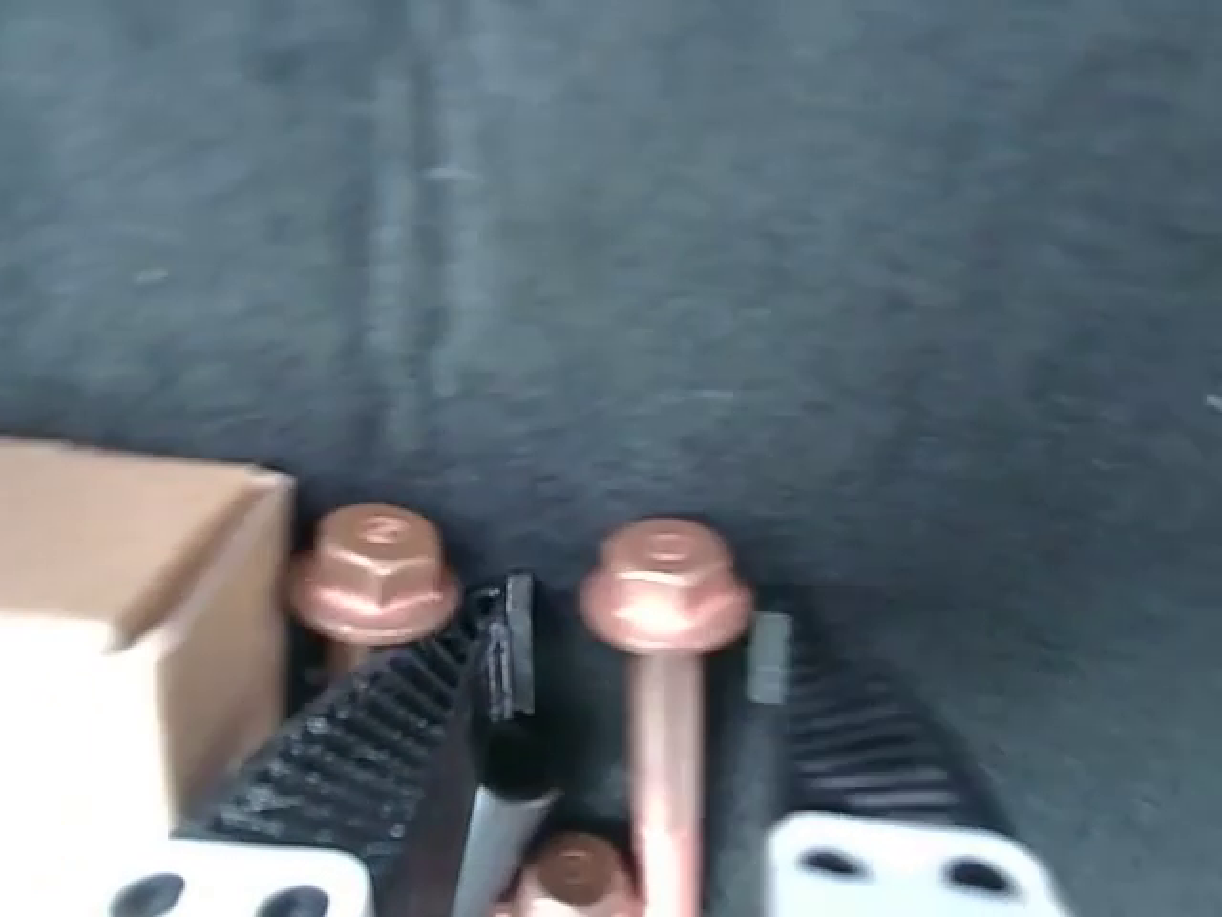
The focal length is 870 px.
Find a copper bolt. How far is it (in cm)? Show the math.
Location: (375, 583)
Endpoints: (297, 611), (440, 547)
Size in pixels = sqrt((440 - 297)^2 + (611 - 547)^2) = 157 px
Actual size: about 1.8 cm
Depth = focal length * actual size / size in pixels = 870 * 1.8 / 157 = 10.0 cm
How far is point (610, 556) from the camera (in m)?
0.104
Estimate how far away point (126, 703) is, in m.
0.087
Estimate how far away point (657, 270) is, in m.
0.091
